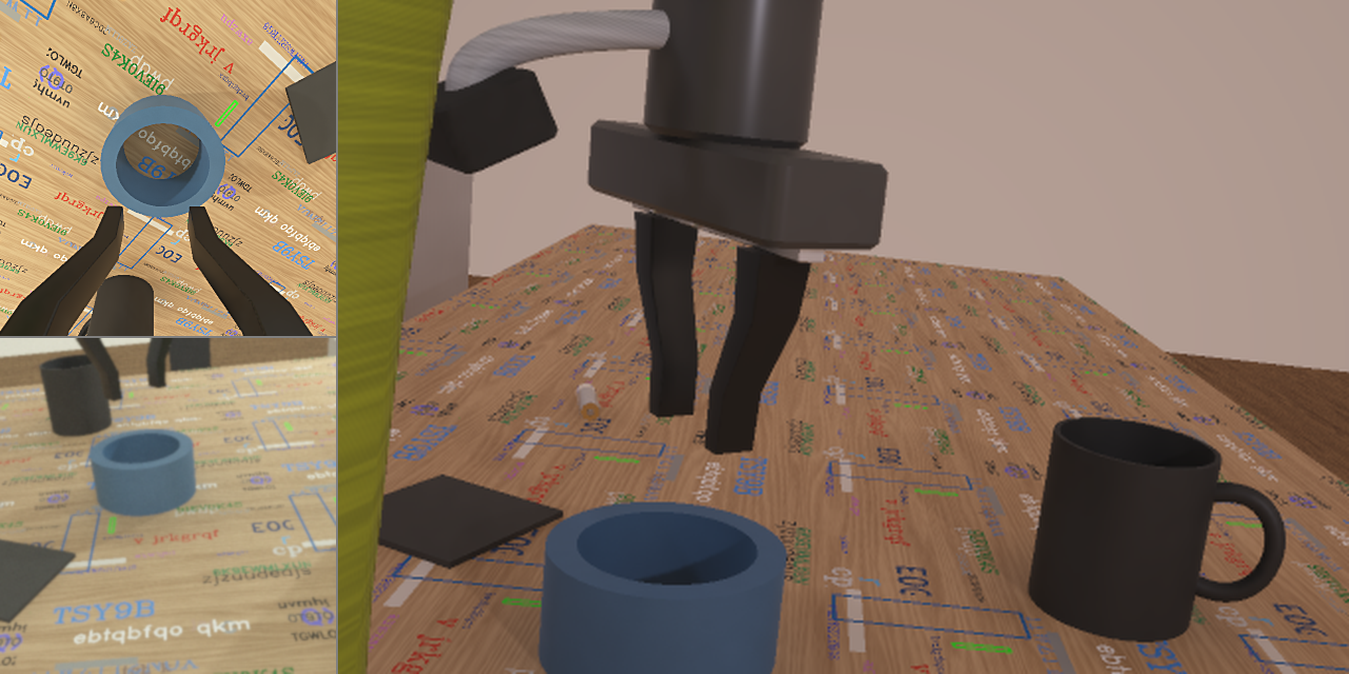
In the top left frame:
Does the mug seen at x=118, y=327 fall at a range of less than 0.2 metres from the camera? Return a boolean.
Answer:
False
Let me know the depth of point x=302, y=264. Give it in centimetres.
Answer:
About 31.3 centimetres.
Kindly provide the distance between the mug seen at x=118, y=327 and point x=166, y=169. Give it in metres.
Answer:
About 0.189 metres.
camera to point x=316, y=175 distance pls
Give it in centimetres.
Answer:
About 24.7 centimetres.
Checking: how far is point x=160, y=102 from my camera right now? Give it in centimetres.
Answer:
About 16.7 centimetres.
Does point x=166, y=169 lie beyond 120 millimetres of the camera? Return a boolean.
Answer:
True
